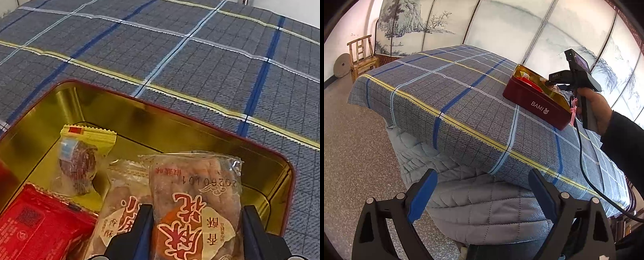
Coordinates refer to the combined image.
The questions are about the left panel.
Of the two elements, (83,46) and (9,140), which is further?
(83,46)

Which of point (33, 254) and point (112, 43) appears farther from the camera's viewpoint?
point (112, 43)

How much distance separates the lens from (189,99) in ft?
0.82

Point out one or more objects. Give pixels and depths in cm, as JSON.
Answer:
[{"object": "round cake", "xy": [81, 159], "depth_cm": 16.9}, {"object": "tabletop", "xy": [204, 66], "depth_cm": 28.5}, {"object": "twist pack", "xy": [120, 209], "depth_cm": 15.6}]

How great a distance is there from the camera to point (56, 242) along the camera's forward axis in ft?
0.47

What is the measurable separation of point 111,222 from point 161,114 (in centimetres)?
7.5

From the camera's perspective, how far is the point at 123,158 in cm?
20.1

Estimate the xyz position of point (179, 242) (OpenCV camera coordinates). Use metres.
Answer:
(0.007, 0.046, 0.104)

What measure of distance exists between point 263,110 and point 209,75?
7.0cm

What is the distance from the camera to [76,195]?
17.9 centimetres

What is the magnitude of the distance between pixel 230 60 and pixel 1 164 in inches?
9.99

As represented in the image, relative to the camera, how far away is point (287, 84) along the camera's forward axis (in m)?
0.27

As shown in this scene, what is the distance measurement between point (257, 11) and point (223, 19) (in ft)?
0.27

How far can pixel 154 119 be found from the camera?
0.18 metres

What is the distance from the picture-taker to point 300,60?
0.30 m

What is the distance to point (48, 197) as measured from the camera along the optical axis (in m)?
0.17

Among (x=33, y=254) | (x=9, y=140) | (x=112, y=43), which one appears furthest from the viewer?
(x=112, y=43)

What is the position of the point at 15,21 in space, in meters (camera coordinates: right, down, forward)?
(-0.265, -0.193, 0.400)
